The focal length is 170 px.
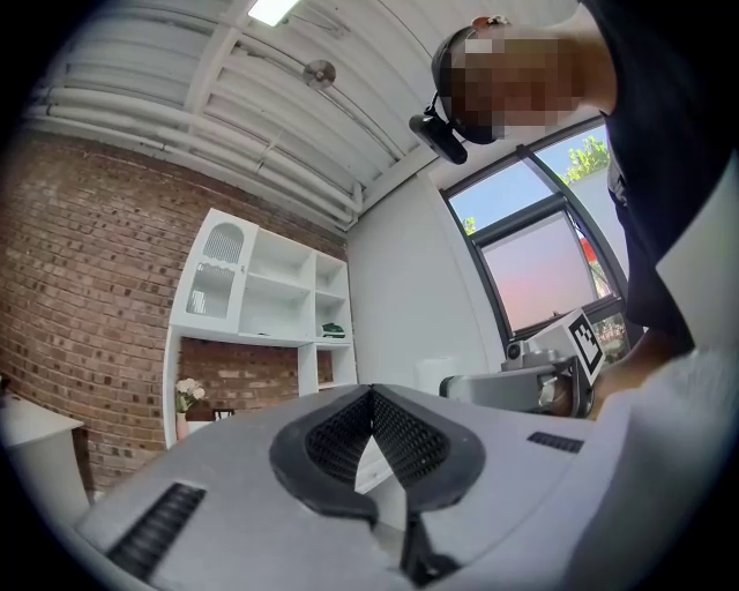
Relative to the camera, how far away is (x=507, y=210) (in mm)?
1218

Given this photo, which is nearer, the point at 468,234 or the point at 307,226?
the point at 468,234

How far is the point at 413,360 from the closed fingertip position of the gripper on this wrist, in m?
1.222

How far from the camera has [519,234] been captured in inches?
45.49

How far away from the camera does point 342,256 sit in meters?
2.021

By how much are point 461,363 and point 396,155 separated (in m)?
2.058

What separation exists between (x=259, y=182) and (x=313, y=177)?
50.2 centimetres

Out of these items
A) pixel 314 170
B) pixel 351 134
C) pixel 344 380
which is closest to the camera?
pixel 344 380

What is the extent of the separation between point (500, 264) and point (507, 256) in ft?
0.307

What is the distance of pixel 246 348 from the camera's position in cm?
95.6

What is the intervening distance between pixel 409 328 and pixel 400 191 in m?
1.486

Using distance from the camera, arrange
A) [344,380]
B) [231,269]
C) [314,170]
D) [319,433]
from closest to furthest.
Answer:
[319,433]
[231,269]
[344,380]
[314,170]

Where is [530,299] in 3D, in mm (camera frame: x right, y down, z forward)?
(1176, 23, 1042)

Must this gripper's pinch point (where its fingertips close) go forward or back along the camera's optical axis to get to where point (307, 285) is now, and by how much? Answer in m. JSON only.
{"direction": "forward", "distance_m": 1.073}

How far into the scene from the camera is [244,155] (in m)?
1.059

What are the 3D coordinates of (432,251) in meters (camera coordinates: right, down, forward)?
(0.479, -0.367, 1.342)

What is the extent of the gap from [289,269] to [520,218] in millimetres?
1922

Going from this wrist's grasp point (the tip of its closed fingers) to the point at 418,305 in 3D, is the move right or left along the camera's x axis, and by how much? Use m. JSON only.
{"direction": "right", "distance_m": 0.341}

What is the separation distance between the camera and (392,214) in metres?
1.738

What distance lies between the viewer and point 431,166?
1485mm

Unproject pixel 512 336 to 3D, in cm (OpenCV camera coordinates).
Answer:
(99.9, 28.9, 104.3)

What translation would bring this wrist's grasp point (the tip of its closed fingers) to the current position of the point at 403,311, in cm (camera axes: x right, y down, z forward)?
(23.7, 6.5, 127.2)

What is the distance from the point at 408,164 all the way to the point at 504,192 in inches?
38.85

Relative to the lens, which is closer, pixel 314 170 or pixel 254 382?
pixel 254 382

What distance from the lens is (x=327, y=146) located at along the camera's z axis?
4.549 ft

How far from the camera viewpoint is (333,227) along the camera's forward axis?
2026 mm
